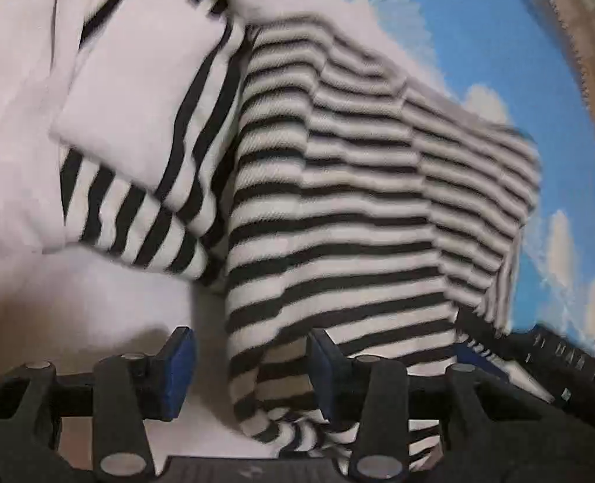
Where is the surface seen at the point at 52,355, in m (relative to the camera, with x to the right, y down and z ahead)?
(-0.097, 0.046, 0.151)

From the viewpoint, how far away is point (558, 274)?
0.605m

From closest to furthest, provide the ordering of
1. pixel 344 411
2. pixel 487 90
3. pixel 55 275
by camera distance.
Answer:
pixel 344 411
pixel 55 275
pixel 487 90

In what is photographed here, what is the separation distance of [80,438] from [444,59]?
45.2cm

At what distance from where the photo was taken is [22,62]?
150 mm

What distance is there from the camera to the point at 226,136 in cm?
21.4

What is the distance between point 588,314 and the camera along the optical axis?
74.6 centimetres

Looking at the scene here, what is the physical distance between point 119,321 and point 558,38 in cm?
125.7

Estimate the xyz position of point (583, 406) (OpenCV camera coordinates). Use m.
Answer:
(0.166, 0.093, 0.197)

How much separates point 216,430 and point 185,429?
0.017 meters

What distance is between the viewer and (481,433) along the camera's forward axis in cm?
6.8

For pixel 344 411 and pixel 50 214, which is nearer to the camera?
pixel 344 411

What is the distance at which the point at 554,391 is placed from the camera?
0.703ft

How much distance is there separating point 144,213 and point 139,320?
4.7 centimetres

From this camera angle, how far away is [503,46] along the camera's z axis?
0.573 metres

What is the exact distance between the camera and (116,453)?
6.1cm

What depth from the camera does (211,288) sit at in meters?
0.204

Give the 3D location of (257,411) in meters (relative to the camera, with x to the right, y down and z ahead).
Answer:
(-0.017, 0.075, 0.182)

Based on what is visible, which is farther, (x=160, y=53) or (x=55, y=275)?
(x=160, y=53)

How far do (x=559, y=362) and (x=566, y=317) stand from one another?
1.675ft

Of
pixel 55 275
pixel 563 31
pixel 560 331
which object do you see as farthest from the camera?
pixel 563 31

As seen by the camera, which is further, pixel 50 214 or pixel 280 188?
pixel 280 188

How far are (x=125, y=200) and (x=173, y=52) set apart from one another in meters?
0.079
